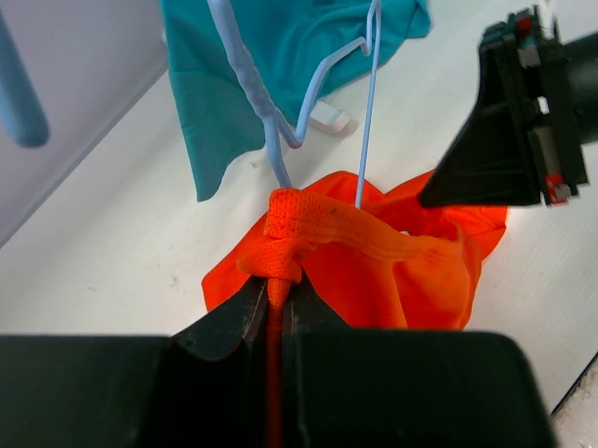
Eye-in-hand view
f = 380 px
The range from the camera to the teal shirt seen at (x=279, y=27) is 54 cm.
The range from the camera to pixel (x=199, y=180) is 40 cm.
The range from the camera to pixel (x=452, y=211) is 40 cm.
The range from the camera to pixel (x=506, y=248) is 42 cm.
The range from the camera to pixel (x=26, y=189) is 61 cm.
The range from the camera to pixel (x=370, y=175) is 49 cm.
